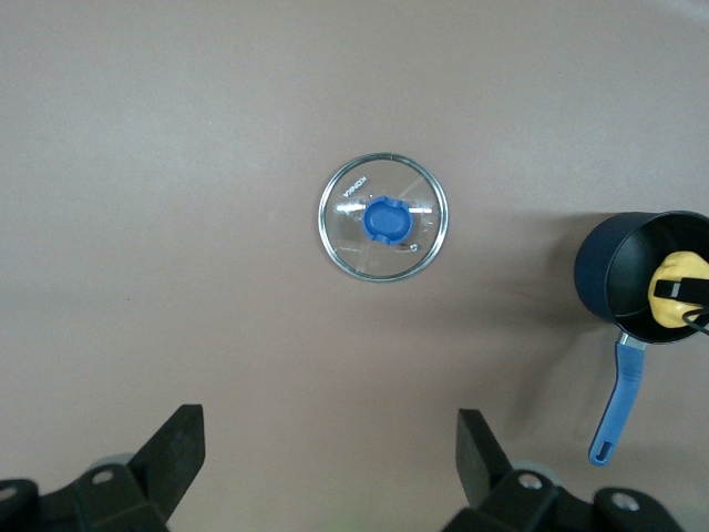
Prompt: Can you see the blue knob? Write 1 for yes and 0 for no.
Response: 1

